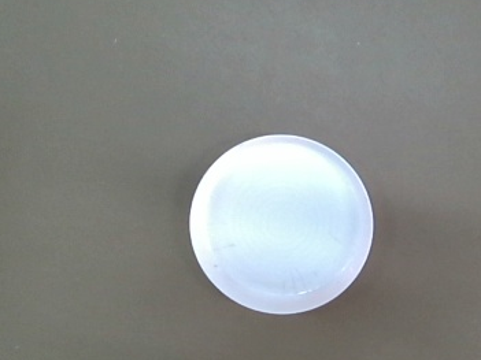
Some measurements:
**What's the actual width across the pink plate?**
Maybe 19 centimetres.

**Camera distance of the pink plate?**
Looks like 55 centimetres.

